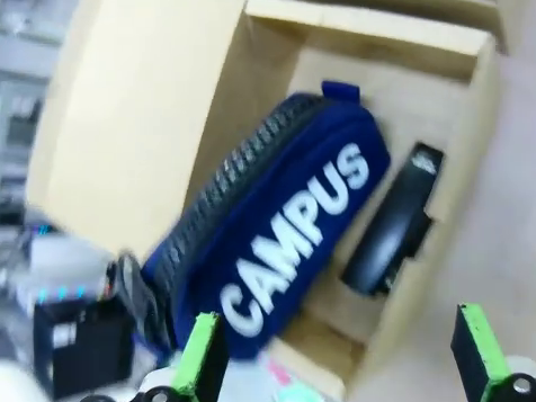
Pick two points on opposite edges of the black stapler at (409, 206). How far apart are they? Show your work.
Actual size ≈ 10.5 cm
Edge pixels: (361, 293), (441, 152)
Apparent size = √((441 − 361)² + (293 − 152)²) = 162 px
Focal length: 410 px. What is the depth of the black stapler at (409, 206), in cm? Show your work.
Depth = focal length × actual size ÷ apparent size = 410 × 10.5 ÷ 162 = 26.6 cm
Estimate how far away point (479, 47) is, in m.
0.198
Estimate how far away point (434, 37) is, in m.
0.210
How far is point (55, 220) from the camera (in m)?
0.351
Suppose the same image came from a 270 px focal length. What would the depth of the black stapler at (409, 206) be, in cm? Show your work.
Depth = focal length × actual size ÷ apparent size = 270 × 10.5 ÷ 162 = 17.5 cm
